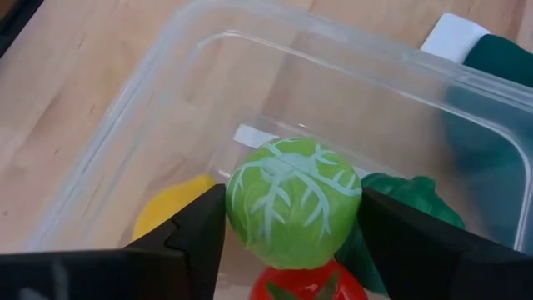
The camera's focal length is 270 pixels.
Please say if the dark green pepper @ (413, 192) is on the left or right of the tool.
right
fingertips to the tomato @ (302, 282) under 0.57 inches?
No
